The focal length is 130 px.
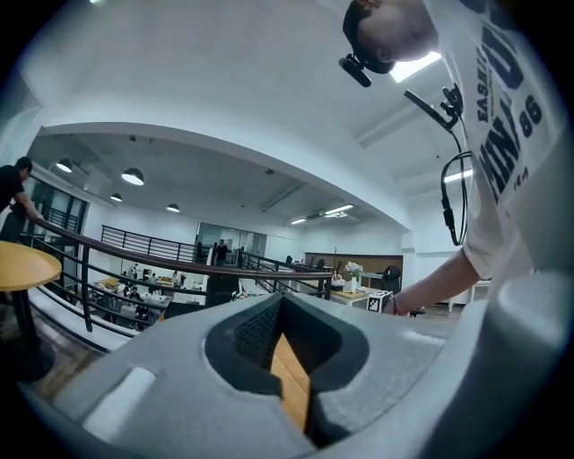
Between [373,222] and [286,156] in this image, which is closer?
[286,156]

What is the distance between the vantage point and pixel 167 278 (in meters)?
5.226

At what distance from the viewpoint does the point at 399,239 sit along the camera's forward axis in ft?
11.983

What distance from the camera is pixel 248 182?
4543 millimetres

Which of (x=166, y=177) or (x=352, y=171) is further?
(x=166, y=177)

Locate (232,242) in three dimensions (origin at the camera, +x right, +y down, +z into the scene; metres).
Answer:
(-2.354, 0.694, 5.986)

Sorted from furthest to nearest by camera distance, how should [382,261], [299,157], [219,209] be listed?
[219,209], [382,261], [299,157]

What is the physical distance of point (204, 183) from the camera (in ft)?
15.052

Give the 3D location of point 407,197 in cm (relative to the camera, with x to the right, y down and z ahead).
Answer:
(389.4, -94.0, 335.7)

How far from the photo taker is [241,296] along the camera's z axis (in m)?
0.704

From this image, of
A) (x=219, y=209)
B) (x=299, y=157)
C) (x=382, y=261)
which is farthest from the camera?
(x=219, y=209)

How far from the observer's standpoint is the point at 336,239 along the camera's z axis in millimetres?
5541

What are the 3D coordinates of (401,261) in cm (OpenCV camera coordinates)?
(376.0, 109.1, 349.1)

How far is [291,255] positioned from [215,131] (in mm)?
5743

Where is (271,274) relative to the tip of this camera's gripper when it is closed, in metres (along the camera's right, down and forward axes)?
(-0.128, 0.393, 1.121)

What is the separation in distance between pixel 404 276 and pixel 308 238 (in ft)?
14.284

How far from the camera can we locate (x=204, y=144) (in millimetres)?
1147

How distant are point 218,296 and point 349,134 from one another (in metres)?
3.266

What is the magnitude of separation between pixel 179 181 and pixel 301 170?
5229 mm

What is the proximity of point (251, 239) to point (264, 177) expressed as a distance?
3029 millimetres

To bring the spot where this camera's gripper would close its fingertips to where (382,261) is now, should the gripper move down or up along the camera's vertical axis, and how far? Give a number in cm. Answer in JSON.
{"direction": "down", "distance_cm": 111.9}

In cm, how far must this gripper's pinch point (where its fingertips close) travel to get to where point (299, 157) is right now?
167.2

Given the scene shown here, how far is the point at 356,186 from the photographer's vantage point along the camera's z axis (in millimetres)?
1997

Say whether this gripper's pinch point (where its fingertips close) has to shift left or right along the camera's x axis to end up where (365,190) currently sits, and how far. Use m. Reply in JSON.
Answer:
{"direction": "right", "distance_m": 1.409}

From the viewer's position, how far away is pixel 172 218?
16.337 feet

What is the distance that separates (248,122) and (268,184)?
3341mm

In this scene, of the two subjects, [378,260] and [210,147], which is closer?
[210,147]
